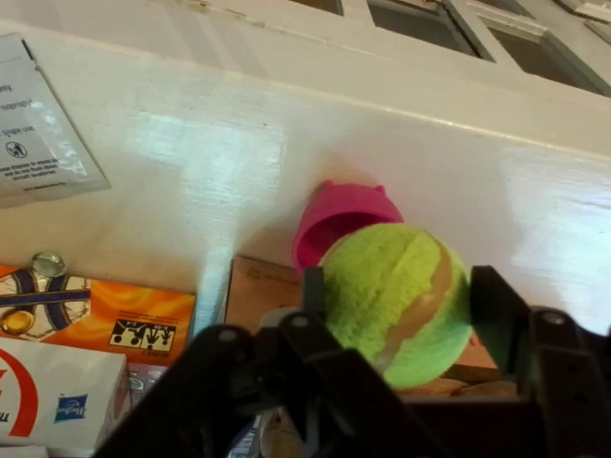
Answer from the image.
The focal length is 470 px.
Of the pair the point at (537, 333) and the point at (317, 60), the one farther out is the point at (317, 60).
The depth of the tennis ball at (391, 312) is fifteen centimetres.
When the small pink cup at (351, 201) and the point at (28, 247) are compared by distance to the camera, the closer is the small pink cup at (351, 201).
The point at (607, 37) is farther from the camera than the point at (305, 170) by thirty-five centimetres.
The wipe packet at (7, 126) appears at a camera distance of twenty-one centimetres.
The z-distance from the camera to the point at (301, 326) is twelve centimetres.
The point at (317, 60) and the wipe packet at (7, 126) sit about fourteen centimetres from each other.
